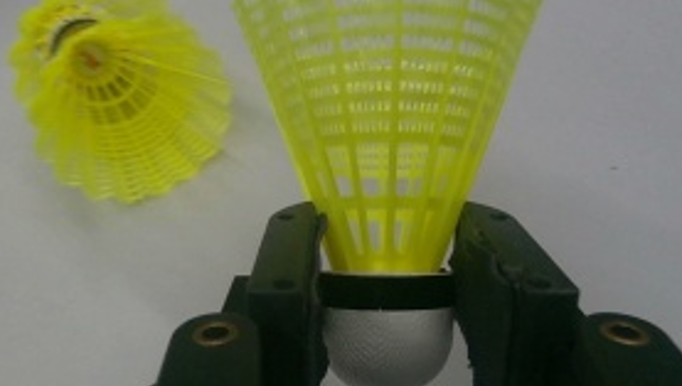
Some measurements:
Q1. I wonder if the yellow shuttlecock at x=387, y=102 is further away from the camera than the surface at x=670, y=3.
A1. no

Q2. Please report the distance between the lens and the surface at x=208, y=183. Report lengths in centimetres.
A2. about 19.5 centimetres

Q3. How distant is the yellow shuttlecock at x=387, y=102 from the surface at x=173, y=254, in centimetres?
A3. about 11.3 centimetres

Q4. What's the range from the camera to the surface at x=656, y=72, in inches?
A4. about 8.2 inches

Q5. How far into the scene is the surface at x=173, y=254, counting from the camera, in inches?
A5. about 7.0 inches

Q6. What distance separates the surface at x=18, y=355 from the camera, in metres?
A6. about 0.162 metres

